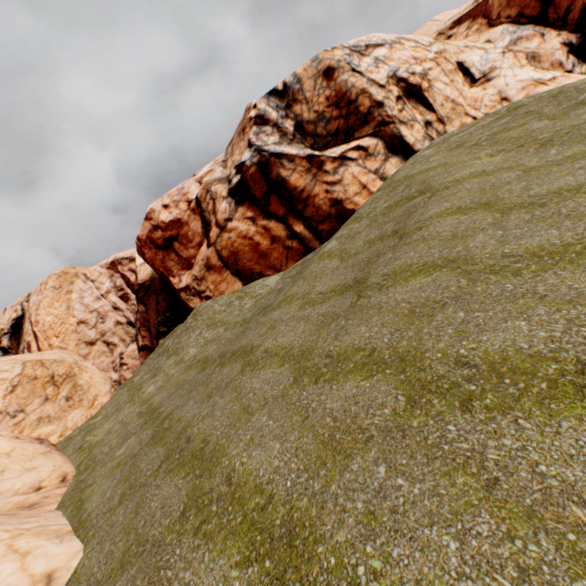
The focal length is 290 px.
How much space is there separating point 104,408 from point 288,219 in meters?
18.3

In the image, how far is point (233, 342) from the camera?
522 inches

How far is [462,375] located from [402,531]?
2129 millimetres

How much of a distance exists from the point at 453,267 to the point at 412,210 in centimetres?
626

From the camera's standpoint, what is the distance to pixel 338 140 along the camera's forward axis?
876 inches

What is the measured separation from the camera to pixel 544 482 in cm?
259

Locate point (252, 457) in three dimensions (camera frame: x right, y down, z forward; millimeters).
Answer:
(-719, 2899, 5168)

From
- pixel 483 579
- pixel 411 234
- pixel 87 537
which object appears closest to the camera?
pixel 483 579

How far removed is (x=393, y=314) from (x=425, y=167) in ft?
41.8

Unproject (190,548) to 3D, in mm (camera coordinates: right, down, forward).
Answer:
(-1463, 3655, 4199)

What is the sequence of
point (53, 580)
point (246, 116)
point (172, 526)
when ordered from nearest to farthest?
point (172, 526) < point (53, 580) < point (246, 116)

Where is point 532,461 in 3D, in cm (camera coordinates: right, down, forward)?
(226, 159, 276)

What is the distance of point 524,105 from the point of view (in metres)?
15.7

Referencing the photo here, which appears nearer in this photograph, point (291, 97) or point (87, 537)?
point (87, 537)

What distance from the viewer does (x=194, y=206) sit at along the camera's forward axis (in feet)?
84.4

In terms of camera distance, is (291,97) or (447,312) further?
(291,97)

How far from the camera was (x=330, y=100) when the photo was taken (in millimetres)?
22125

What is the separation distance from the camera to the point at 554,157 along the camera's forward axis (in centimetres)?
951

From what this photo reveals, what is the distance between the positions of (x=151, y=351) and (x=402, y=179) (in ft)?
110

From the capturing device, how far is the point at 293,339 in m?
8.83

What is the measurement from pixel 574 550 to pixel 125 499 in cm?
869

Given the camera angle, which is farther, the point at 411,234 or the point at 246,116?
the point at 246,116

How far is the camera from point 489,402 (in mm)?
3508
